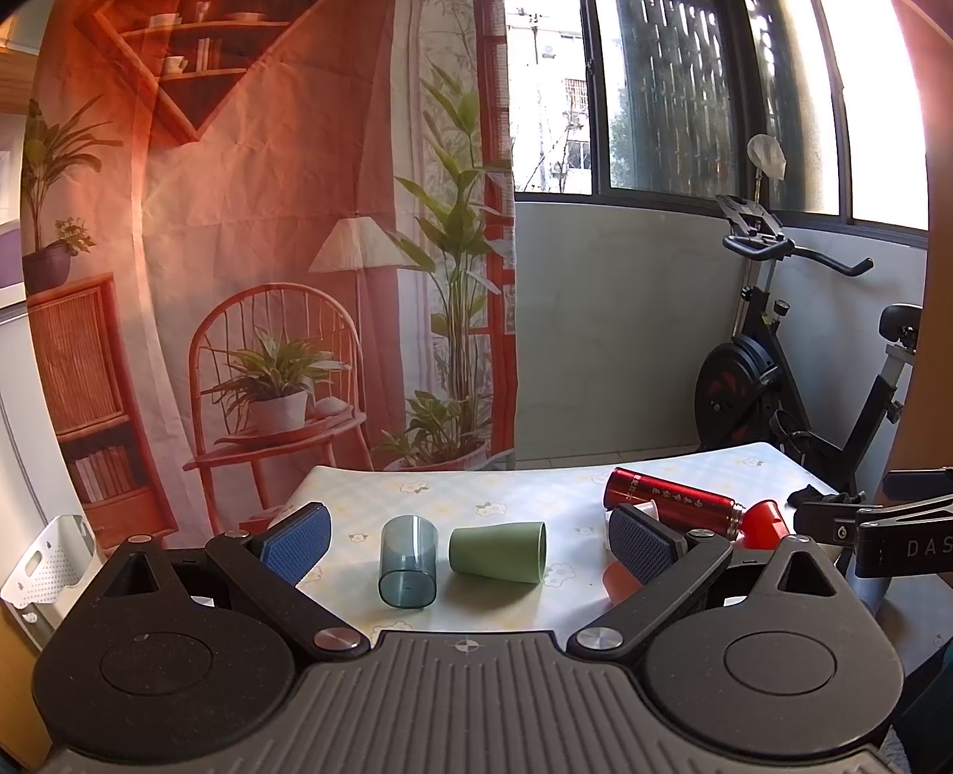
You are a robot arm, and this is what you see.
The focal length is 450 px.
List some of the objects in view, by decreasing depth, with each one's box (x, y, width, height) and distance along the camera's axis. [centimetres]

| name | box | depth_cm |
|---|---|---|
| black exercise bike | [694, 196, 228, 298] | 122.5 |
| printed curtain | [21, 0, 495, 549] | 80.3 |
| red thermos bottle | [603, 468, 142, 72] | 52.0 |
| red cup | [740, 500, 50, 50] | 45.7 |
| green cup | [449, 522, 98, 62] | 45.4 |
| clear glass cup | [378, 515, 60, 93] | 42.8 |
| red cup | [603, 561, 40, 46] | 40.1 |

